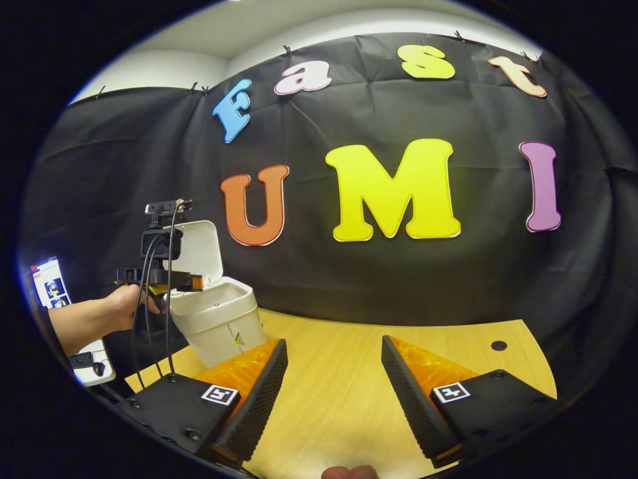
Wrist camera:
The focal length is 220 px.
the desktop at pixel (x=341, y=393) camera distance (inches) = 15.0
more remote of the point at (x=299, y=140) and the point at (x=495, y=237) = point at (x=299, y=140)
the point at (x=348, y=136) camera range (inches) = 22.2
